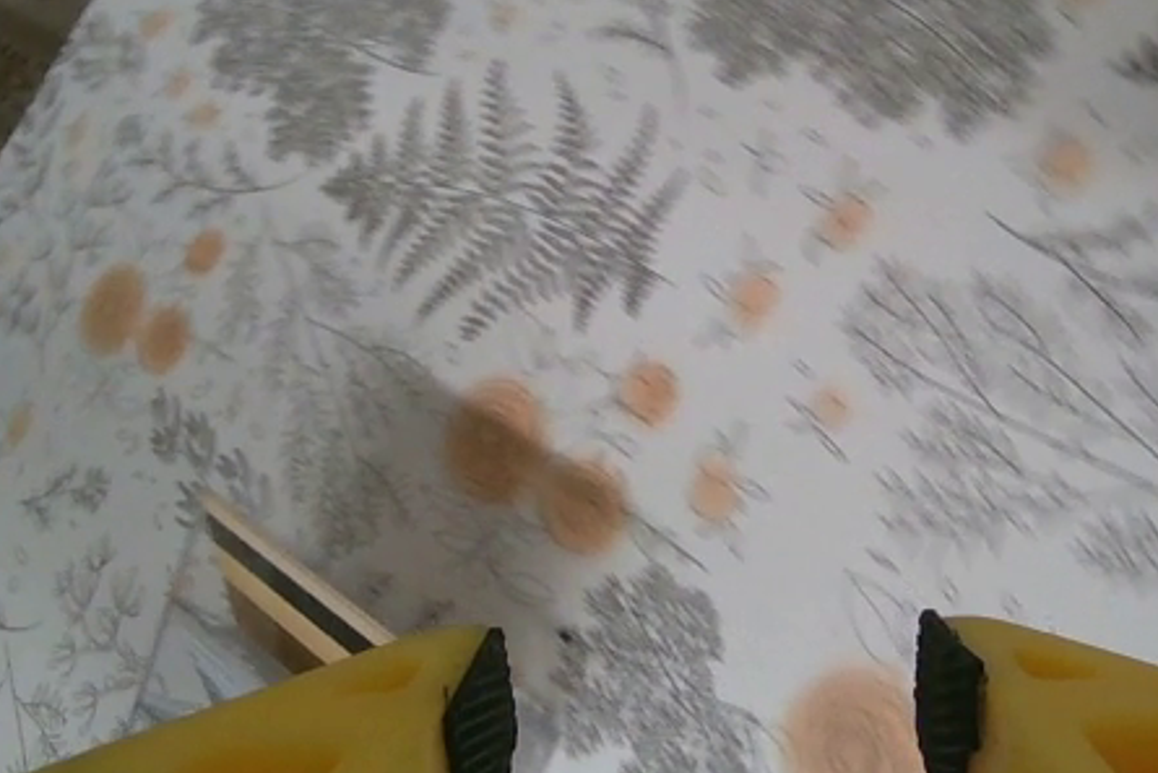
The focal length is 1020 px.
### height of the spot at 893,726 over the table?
0.0 cm.

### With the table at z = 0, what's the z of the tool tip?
17.8 cm.

